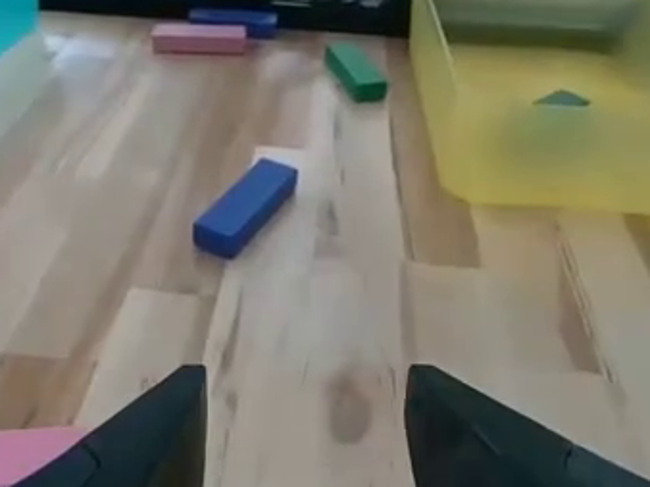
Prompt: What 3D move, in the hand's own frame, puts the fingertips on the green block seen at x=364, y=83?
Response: 67 mm right, 41 mm up, 377 mm forward.

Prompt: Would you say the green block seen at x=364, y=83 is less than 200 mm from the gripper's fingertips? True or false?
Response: False.

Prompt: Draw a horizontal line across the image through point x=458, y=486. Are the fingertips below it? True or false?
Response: False.

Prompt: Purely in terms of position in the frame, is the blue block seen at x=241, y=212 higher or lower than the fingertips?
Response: Higher.

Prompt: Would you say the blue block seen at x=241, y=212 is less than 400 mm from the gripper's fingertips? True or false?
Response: True.

